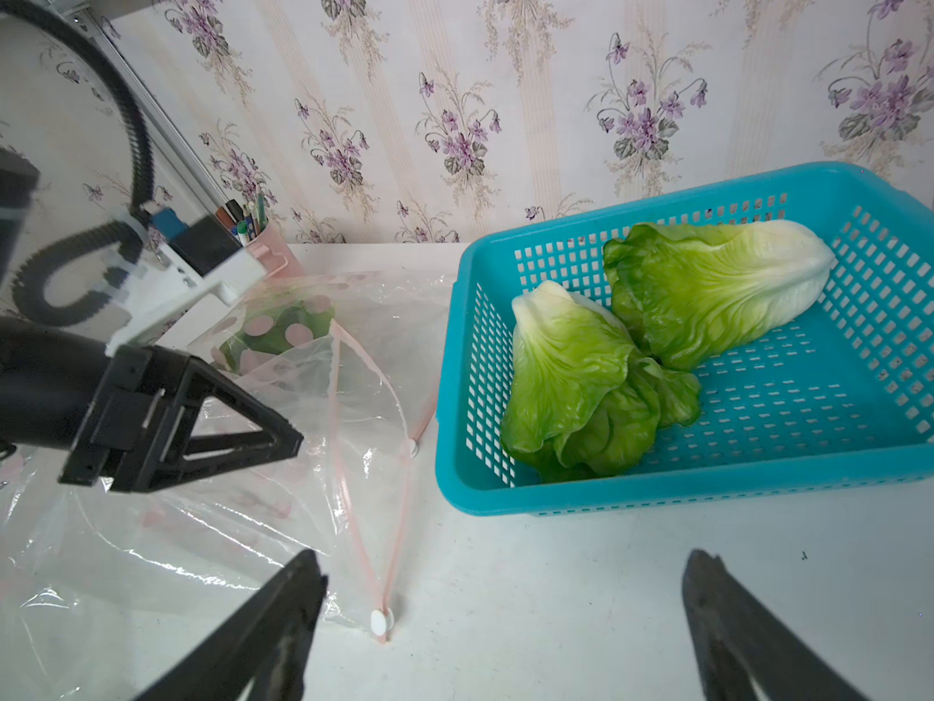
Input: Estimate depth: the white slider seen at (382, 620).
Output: About 293 millimetres.
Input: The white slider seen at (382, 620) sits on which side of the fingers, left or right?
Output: Left.
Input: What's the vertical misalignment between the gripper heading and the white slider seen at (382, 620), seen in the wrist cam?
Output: Down by 212 millimetres.
